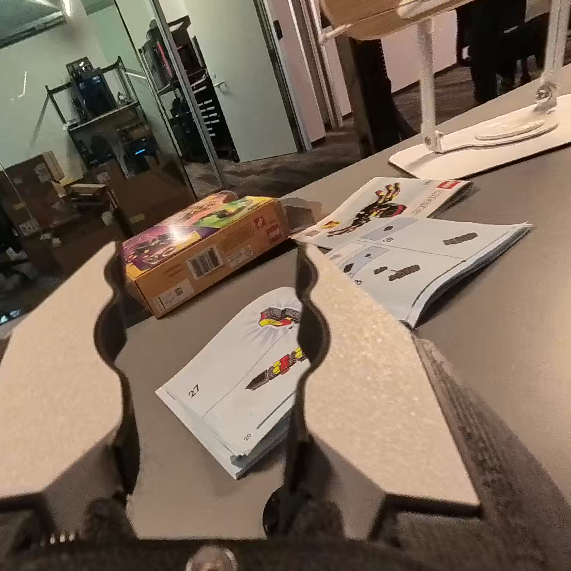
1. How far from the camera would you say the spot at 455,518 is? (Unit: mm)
65
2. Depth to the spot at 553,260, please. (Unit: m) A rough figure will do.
0.29
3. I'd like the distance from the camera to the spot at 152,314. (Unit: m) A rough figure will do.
0.38
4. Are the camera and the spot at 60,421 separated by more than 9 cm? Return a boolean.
false
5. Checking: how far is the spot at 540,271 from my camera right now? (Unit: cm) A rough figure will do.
28
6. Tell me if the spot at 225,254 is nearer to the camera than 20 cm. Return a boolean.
false
